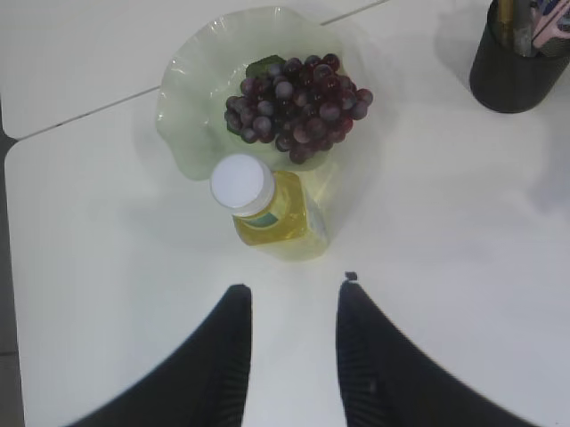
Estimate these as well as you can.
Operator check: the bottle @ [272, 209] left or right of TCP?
left
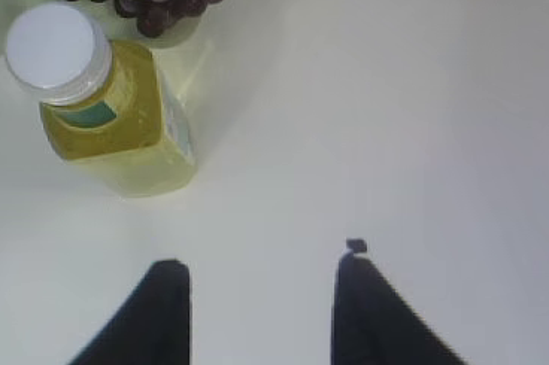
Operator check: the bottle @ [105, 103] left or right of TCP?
left
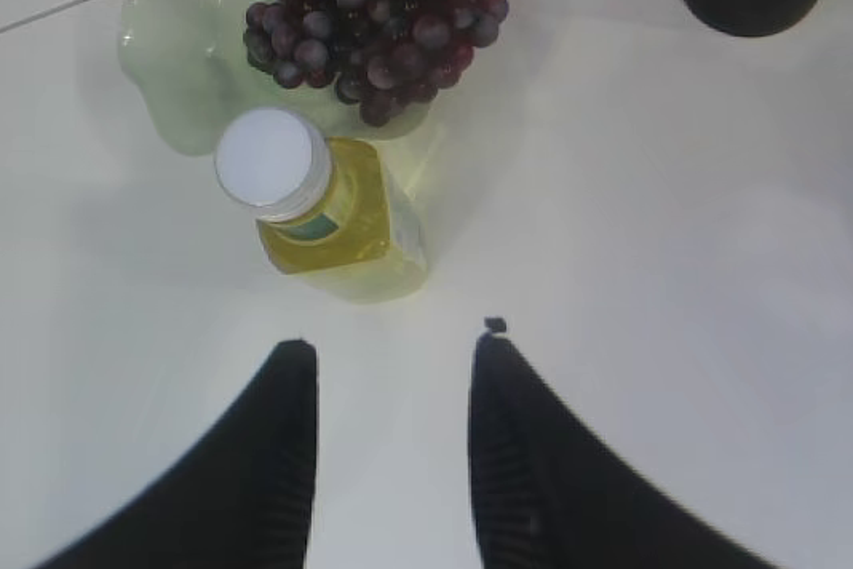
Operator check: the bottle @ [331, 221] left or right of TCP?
left
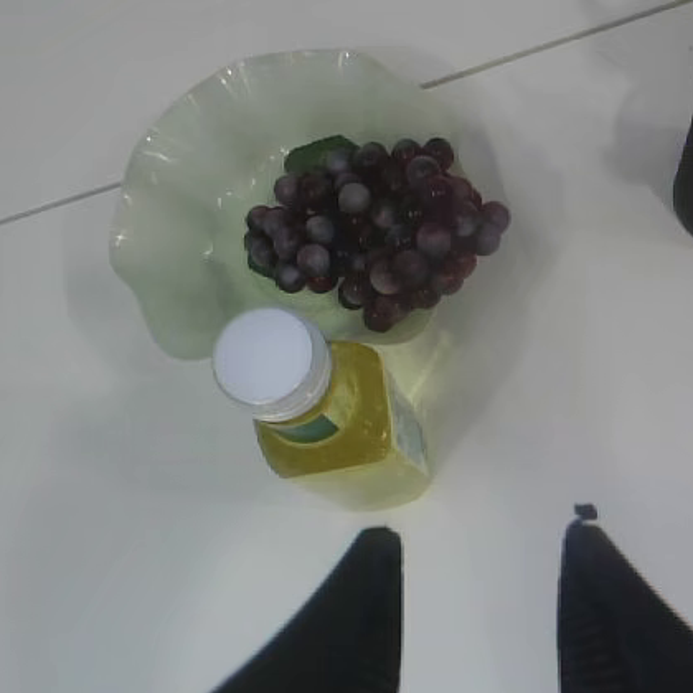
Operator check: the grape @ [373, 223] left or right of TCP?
left
